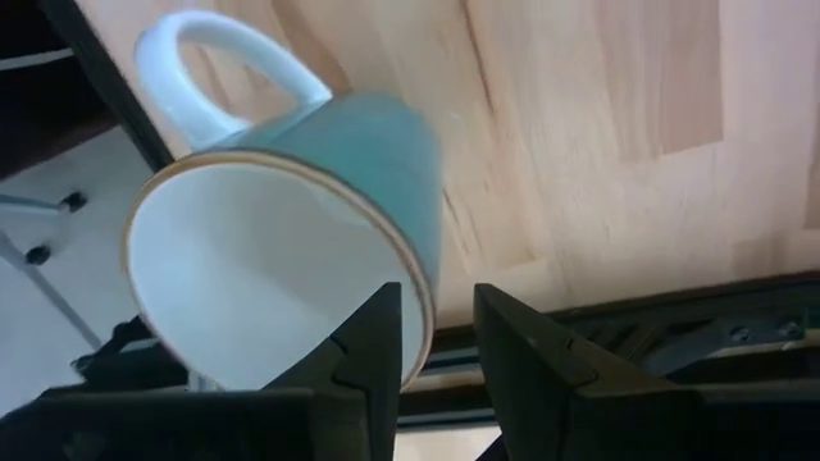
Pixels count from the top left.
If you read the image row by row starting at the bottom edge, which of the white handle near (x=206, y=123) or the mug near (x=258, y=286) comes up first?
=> the mug
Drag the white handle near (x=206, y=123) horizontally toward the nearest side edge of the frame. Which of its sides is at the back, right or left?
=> right
